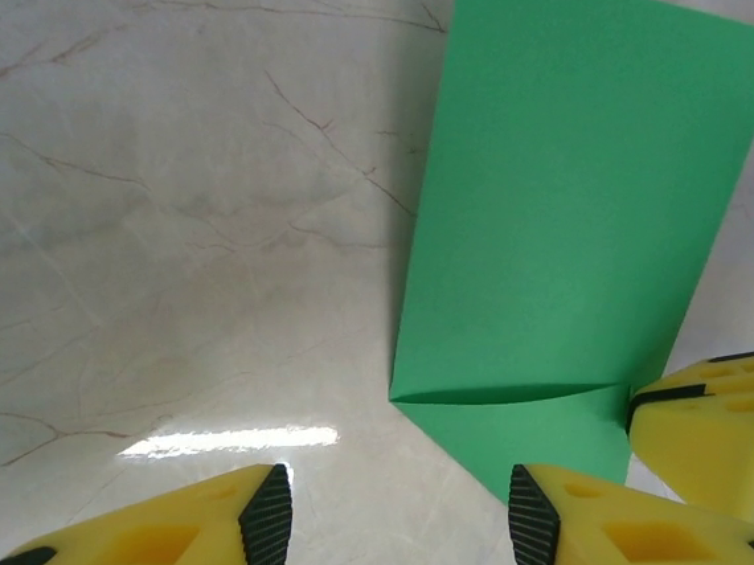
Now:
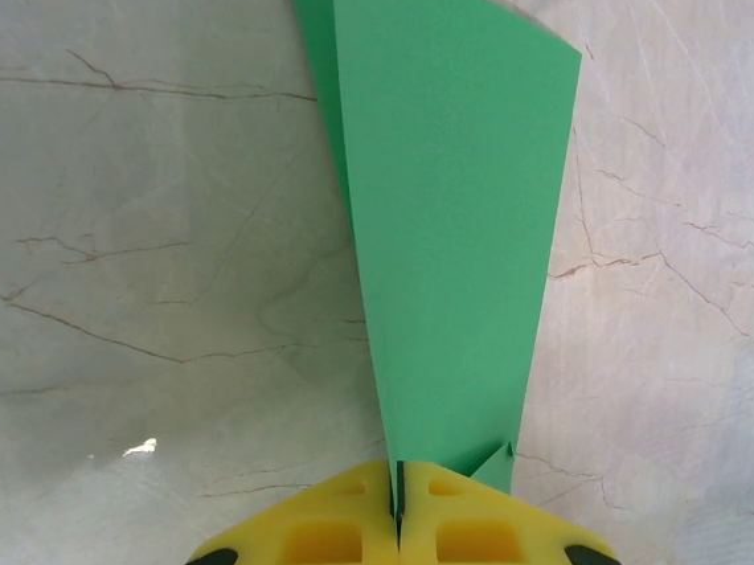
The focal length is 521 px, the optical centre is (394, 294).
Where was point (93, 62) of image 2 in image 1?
[431, 12]
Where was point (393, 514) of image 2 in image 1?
on the gripper
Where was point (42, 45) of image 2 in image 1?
out of view
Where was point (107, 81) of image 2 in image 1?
[437, 26]
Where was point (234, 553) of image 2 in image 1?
on the gripper
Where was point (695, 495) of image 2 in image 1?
out of view
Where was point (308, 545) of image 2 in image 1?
on the gripper
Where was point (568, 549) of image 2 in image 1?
on the gripper
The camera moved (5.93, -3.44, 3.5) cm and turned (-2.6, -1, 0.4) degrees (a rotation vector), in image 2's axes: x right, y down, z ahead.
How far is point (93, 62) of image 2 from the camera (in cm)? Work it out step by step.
In image 1: (431, 12)
Lens distortion: small
With the camera's turn undone = (431, 12) rotated by (2.6, 1, -0.4) degrees = (439, -20)
Shift in x = 439 - 93 = 346 px
Pixels from centre = 439 - 394 = 45 px
Depth = (focal length * move right - pixels from centre * move ahead) / shift = (521 * 5.93 - 45 * 3.5) / 346 = (3089.53 - 157.5) / 346 = 2932.03 / 346 = 8.5 cm
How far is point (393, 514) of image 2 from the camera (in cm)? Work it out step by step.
In image 1: it moves with the camera, so can't triangulate
Estimated depth ~ 7.0 cm
